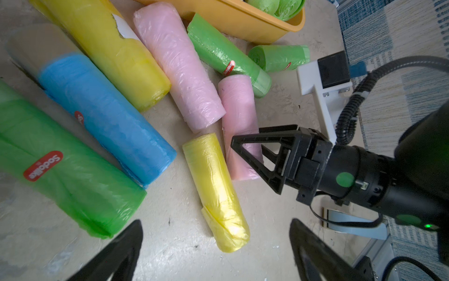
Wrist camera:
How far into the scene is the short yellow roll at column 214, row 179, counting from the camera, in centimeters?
17.8 centimeters.
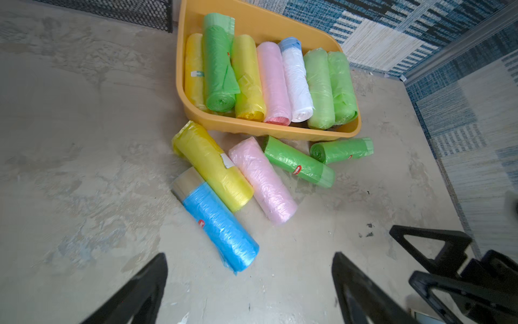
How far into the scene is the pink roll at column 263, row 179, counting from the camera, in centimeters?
27.6 centimeters.
